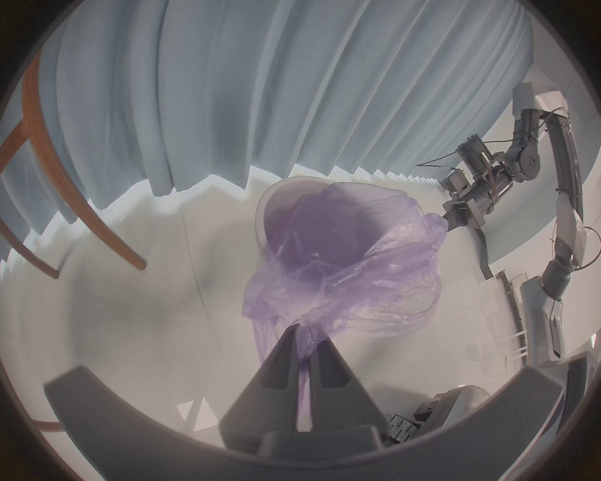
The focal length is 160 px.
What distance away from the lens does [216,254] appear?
38.6 centimetres

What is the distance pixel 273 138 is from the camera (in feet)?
1.55

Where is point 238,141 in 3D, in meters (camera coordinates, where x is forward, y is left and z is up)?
(0.370, 0.164, 0.262)

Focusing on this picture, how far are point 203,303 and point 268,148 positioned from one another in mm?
501

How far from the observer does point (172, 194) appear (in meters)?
0.42

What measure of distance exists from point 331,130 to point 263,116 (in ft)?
0.83

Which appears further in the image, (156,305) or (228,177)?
(228,177)

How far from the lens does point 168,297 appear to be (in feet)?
0.95

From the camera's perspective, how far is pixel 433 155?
1.04 m

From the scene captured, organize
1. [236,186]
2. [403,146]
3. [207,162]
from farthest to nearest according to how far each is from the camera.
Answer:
[403,146] → [236,186] → [207,162]

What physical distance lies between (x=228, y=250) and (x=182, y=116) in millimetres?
346

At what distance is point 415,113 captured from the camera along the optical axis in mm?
536

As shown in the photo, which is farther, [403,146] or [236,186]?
[403,146]

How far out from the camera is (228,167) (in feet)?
1.47

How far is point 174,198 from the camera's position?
414 mm

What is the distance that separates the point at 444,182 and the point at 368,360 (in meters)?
2.62

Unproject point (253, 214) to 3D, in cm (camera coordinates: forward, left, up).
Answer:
(48.8, 14.6, 8.2)

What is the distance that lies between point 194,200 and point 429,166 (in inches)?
71.13

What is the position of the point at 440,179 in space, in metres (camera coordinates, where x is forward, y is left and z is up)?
(1.685, -1.900, 0.839)

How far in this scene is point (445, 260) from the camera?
771mm

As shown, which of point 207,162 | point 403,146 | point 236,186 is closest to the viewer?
point 207,162

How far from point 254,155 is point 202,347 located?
593 mm

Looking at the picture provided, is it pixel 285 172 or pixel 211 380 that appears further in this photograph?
pixel 285 172
